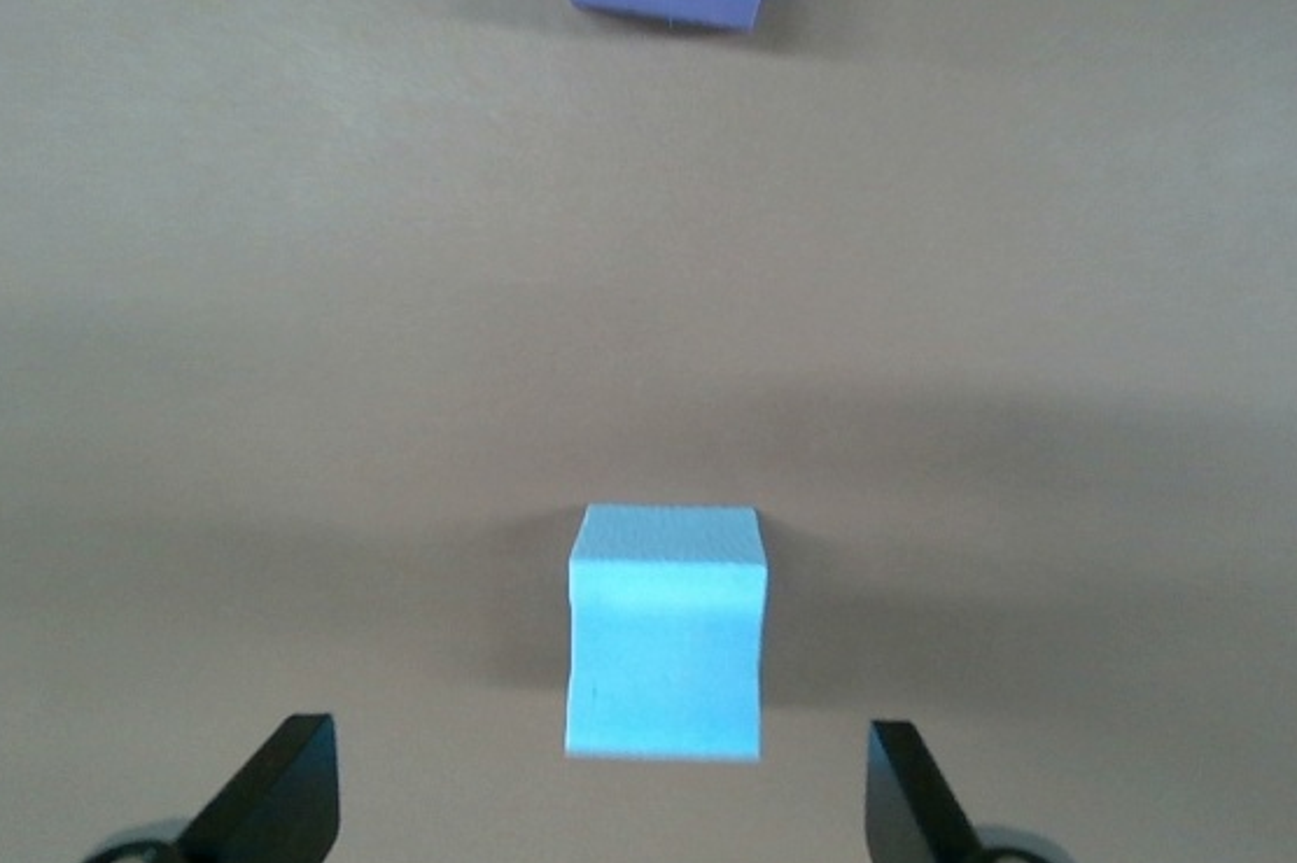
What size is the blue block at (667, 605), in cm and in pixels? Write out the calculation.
True span: about 8.1 cm
Opposite edges: (663, 757), (670, 508)
Span in the image = sqrt((670 - 663)^2 + (757 - 508)^2) = 249 px
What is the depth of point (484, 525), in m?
0.325
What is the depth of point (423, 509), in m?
0.324
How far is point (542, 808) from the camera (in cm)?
34.5
